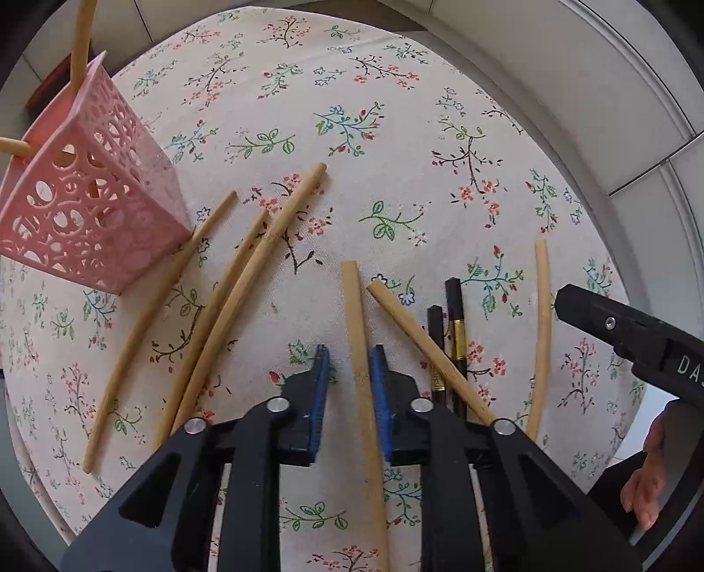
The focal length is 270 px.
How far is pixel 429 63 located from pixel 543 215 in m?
0.17

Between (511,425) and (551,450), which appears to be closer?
(511,425)

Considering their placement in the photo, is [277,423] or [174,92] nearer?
[277,423]

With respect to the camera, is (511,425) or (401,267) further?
(401,267)

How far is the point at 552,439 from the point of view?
0.12 meters

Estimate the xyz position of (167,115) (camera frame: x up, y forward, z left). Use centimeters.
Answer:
(13.7, 14.5, 14.7)

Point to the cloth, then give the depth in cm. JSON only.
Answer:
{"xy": [396, 131], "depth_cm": 15.2}

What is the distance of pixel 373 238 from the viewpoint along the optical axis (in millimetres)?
138

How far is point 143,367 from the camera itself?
0.380 feet

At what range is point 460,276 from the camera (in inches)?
5.41

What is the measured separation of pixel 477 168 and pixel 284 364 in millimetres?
164

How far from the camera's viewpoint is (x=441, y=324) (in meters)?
0.13

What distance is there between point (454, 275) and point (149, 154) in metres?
0.17

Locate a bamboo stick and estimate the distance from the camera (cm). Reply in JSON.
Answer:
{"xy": [357, 334], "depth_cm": 12.6}

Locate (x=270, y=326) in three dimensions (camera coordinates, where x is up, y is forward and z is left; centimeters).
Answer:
(-1.9, 12.6, 3.9)

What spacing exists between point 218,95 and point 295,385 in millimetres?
211

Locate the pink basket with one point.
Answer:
(83, 211)

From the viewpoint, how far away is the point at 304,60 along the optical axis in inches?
6.48

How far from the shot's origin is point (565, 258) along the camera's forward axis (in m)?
0.15

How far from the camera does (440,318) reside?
12.8 cm
